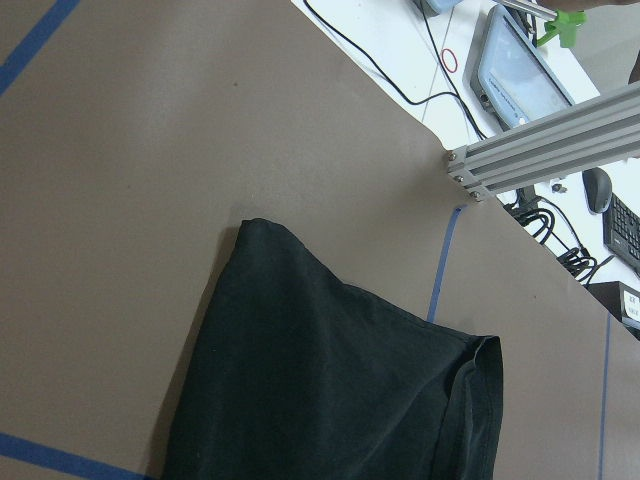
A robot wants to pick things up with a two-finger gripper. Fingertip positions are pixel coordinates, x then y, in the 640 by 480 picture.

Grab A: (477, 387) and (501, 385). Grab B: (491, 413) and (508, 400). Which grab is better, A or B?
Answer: A

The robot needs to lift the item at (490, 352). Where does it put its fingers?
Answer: [[471, 400], [506, 378]]

